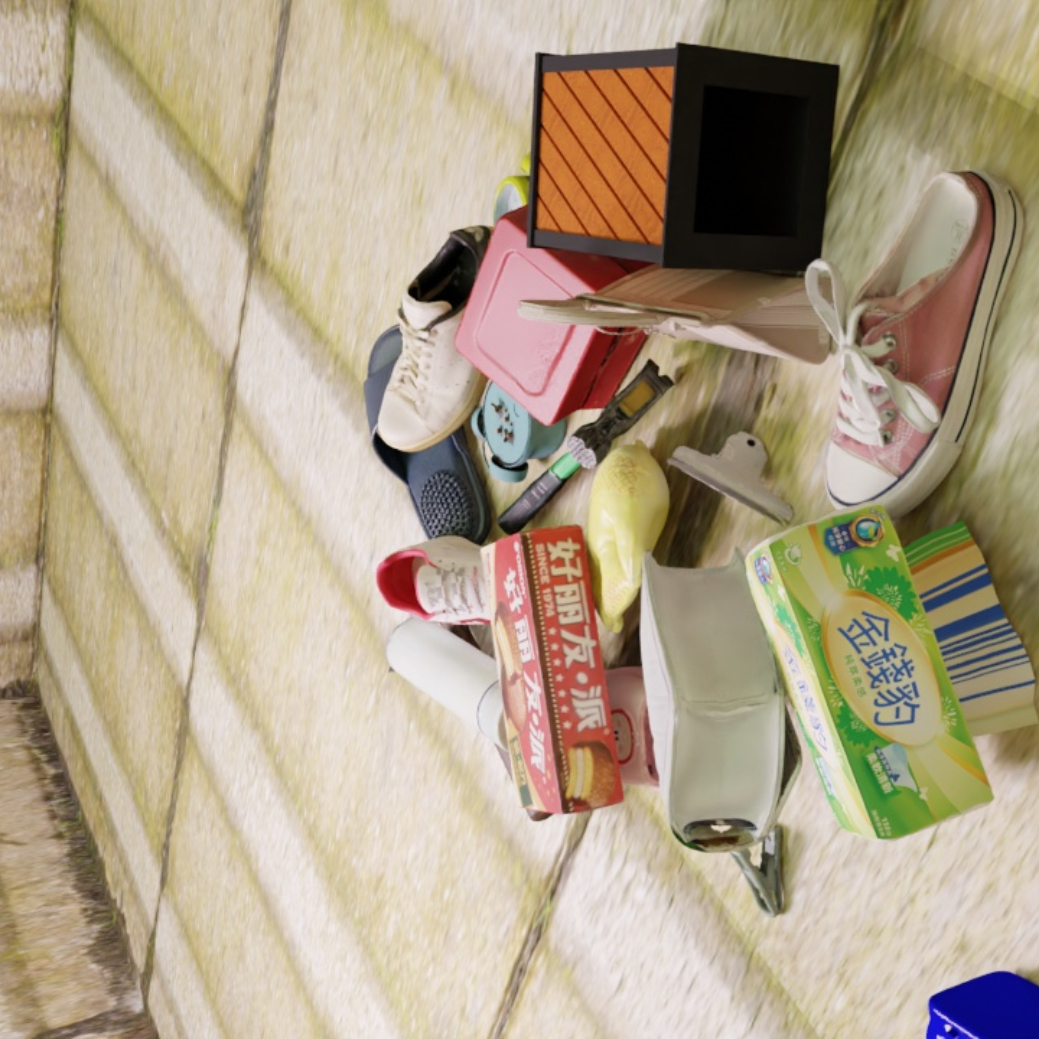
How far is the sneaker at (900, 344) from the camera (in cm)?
83.4
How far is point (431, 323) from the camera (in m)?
1.208
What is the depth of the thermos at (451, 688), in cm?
129.5
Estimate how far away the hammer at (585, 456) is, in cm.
115.7
